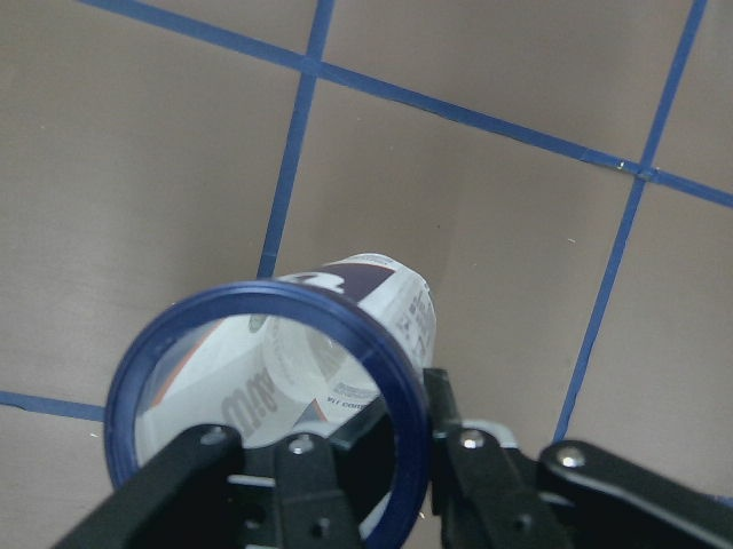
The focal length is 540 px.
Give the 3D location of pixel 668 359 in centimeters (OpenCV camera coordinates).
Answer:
(22.4, 6.7, 41.0)

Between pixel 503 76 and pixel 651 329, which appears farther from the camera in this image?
pixel 651 329

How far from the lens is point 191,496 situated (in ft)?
0.310

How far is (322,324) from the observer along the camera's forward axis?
12.1 cm

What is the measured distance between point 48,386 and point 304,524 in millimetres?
307

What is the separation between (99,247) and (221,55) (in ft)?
0.438

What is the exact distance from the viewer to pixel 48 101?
296mm

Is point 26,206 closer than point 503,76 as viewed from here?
Yes

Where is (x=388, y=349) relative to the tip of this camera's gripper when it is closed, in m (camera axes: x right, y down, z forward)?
(-0.008, -0.021, -0.039)

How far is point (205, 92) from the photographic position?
1.023ft

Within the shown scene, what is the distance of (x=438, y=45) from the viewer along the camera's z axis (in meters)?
0.334

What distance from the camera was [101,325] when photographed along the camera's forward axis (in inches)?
12.71

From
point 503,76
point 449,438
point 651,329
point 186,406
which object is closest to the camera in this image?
point 449,438

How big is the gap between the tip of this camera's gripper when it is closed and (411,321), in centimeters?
3.1

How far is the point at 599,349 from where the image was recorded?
1.299 feet

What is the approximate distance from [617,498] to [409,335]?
7.9cm

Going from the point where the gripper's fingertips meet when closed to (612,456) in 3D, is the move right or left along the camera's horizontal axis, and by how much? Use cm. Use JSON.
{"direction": "right", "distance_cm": 3.5}

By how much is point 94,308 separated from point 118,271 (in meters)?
0.027

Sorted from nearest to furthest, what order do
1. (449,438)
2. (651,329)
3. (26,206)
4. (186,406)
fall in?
1. (449,438)
2. (186,406)
3. (26,206)
4. (651,329)

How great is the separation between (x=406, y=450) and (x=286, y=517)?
0.045 meters

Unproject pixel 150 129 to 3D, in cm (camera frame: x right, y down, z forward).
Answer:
(-13.0, -8.3, 30.9)

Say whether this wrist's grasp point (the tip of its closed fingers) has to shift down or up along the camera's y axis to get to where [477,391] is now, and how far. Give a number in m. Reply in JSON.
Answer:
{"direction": "down", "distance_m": 0.046}

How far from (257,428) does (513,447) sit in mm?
86

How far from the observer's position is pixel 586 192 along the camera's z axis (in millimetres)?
372

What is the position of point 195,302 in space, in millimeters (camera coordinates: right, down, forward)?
(-43, 7, 128)

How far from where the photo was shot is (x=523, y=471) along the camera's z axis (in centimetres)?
10.4

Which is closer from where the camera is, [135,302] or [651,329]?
[135,302]
